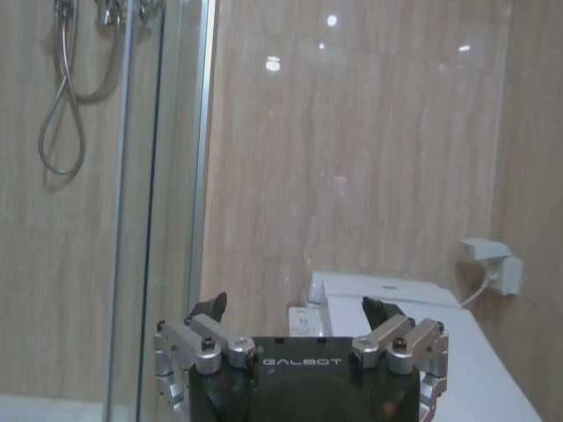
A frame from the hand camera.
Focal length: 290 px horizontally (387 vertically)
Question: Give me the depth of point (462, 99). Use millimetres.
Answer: about 1016 millimeters

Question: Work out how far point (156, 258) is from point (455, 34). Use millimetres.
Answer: about 1151 millimeters

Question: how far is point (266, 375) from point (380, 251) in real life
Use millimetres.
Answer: about 941 millimeters

